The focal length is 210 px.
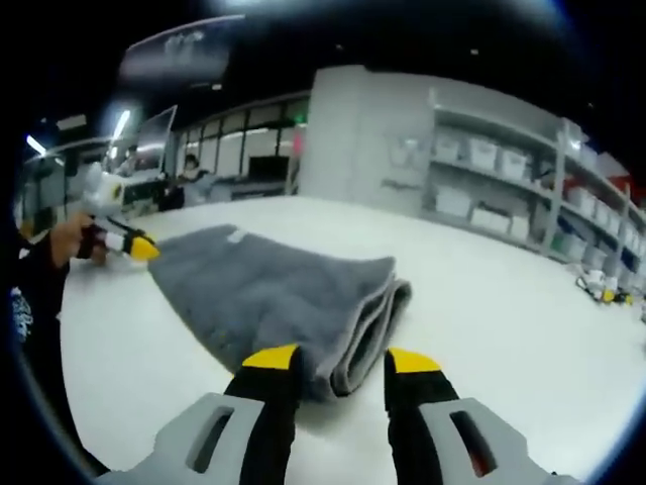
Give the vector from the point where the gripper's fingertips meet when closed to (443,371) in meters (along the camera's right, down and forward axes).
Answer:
(0.084, 0.049, 0.023)

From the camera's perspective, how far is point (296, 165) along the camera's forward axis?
115.95 inches

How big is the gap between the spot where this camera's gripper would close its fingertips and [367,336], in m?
0.033

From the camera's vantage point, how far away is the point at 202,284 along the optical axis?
0.586 ft

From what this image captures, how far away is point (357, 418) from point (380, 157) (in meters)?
3.016

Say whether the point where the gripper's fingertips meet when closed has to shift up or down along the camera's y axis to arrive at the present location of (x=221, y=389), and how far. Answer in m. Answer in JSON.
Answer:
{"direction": "down", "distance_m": 0.039}

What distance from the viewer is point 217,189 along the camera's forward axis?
2155 millimetres

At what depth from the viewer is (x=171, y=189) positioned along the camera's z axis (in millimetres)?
2688

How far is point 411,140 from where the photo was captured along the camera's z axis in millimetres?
2468

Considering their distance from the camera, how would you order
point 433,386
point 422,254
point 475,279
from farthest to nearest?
point 422,254, point 475,279, point 433,386

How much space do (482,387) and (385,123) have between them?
3.112 meters

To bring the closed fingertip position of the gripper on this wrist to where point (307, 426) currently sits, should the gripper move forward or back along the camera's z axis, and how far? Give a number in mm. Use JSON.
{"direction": "back", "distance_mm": 29}

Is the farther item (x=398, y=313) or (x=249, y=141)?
(x=249, y=141)

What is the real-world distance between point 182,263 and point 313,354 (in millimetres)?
214

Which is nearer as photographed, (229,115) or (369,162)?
(369,162)

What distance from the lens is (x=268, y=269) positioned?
22.6 centimetres

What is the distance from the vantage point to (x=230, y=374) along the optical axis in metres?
0.124

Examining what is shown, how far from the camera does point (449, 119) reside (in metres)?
1.845

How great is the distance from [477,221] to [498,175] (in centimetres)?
64.8

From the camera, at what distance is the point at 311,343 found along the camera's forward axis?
0.120 m

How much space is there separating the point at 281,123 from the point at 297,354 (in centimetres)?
465.8

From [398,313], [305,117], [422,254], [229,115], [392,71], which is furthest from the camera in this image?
[229,115]

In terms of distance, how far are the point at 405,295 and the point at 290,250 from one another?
0.155 meters

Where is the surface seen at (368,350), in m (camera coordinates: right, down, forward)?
(0.025, 0.072, 0.146)

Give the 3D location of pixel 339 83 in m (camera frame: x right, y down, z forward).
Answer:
(0.064, -2.536, 2.492)

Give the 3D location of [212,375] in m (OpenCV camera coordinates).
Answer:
(-0.090, 0.090, 0.119)

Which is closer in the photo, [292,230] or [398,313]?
[398,313]
